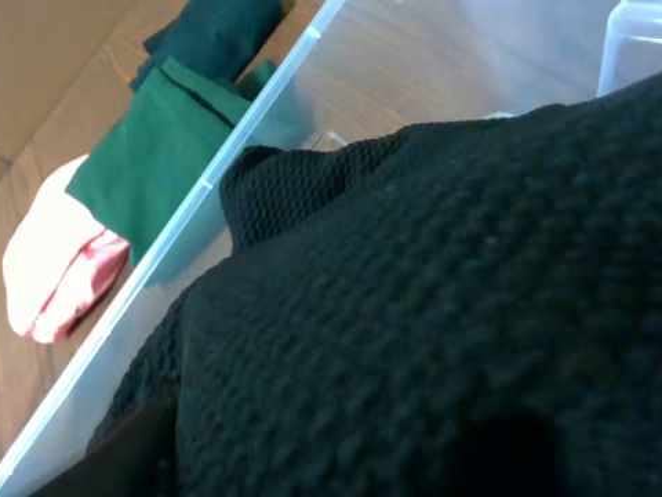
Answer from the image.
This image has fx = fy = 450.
> Measure the sideways offset of the black garment at (214,39) from the jaws.
left 7.3 centimetres
> Is the black speckled knit at (450,337) on the gripper's right or left side?
right
> Shift the hand to face the container at (395,62): how much over and up or down?
right 8.1 centimetres, up 5.8 centimetres
> From the tips of the fingers, how far forward along the approach axis is the black garment at (214,39)?
41.2 centimetres
> What's the remaining forward stroke to the green garment at (138,174)?
28.1 centimetres
> how much left or right till im lined up with the green garment at (138,174)
left 12.1 centimetres
> Along the gripper's pointing direction, how far is the fingertip plane from the container at (395,62)?
29.3 centimetres
